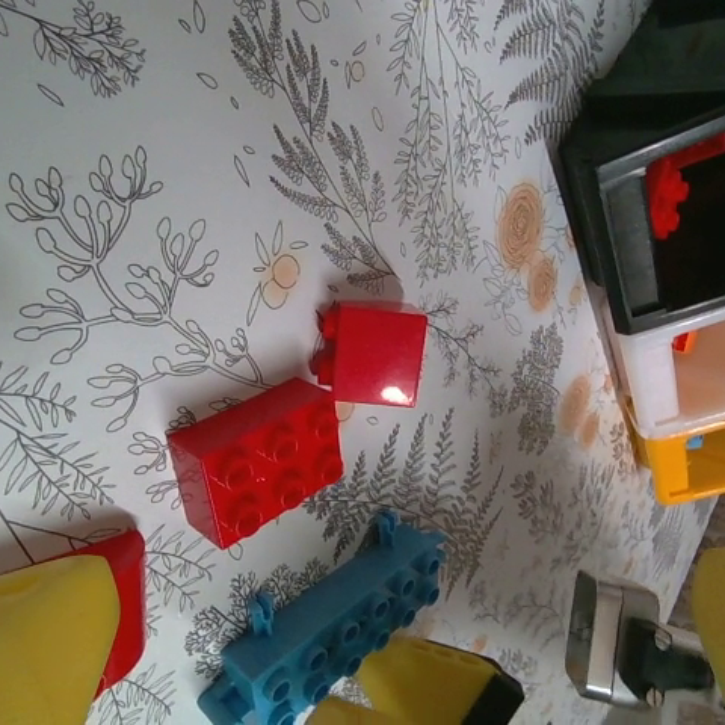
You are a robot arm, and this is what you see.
the red legos at (257, 458) side-to-side offset:
left by 4.1cm
TCP to the red legos at (257, 458) along tool axis:
7.0cm
